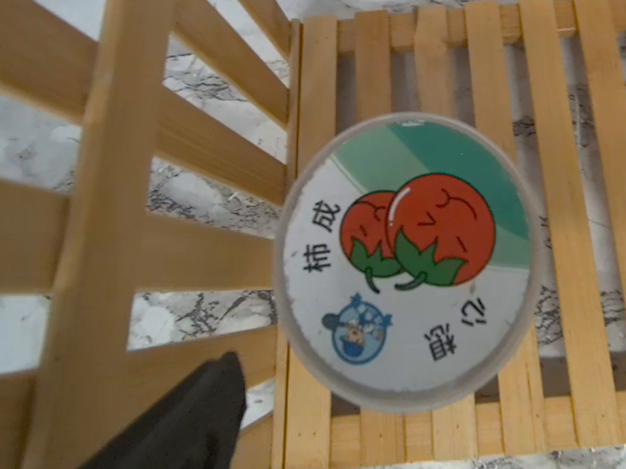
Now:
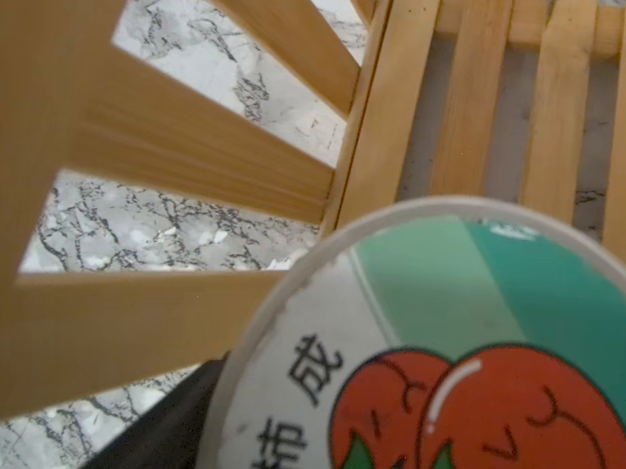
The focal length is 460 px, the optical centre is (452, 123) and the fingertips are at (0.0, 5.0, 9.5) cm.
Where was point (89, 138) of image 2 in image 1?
[163, 135]
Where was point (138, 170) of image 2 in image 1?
[184, 155]
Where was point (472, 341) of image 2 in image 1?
[403, 179]
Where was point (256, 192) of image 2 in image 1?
[241, 174]
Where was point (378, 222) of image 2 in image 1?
[341, 140]
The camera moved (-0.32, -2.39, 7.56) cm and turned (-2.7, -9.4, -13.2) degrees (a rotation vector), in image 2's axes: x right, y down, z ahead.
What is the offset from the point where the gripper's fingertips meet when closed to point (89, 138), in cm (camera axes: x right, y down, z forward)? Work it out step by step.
In image 1: (163, 135)
Lens distortion: small
Corrected for the turn = (163, 135) rotated by (2.7, 9.4, 13.2) degrees = (265, 60)
Disparity in x = 265 - 89 = 176 px
Pixels from centre = 265 - 452 = -187 px
Depth = (focal length × move right - pixels from centre × move ahead) / disparity = (460 × (-0.32) - (-187) × 7.56) / 176 = (-147.2 - (-1413.72)) / 176 = 1266.52 / 176 = 7.2 cm
Right of the camera = (x - centre x) × depth / focal length = (89 - 452) × 7.2 / 460 = -5.7 cm
Down from the camera = (y - centre y) × depth / focal length = (138 - 123) × 7.2 / 460 = 0.2 cm
Offset = (right, down, depth) - fingertips = (-5.7, 0.2, 7.2) - (0.0, 5.0, 9.5) = (-5.7, -4.8, -2.3) cm
Between the fingers? no
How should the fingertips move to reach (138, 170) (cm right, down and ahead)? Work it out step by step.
In image 1: (184, 155)
Lens distortion: small
Corrected for the turn = (184, 155) rotated by (2.7, 9.4, 13.2) degrees = (279, 83)
Disparity in x = 279 - 138 = 141 px
Pixels from centre = 279 - 452 = -173 px
Depth = (focal length × move right - pixels from centre × move ahead) / disparity = (460 × (-0.32) - (-173) × 7.56) / 141 = (-147.2 - (-1307.88)) / 141 = 1160.68 / 141 = 8.2 cm
Right of the camera = (x - centre x) × depth / focal length = (138 - 452) × 8.2 / 460 = -5.6 cm
Down from the camera = (y - centre y) × depth / focal length = (170 - 123) × 8.2 / 460 = 0.8 cm
Offset = (right, down, depth) - fingertips = (-5.6, 0.8, 8.2) - (0.0, 5.0, 9.5) = (-5.6, -4.2, -1.3) cm
Between the fingers? no
